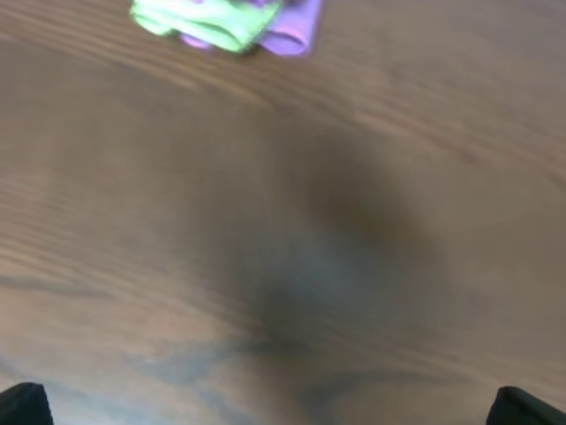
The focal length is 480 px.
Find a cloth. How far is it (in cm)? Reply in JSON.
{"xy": [226, 22], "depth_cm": 37.3}
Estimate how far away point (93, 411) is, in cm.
30.4
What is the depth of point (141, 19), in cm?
38.7
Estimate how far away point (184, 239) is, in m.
0.35
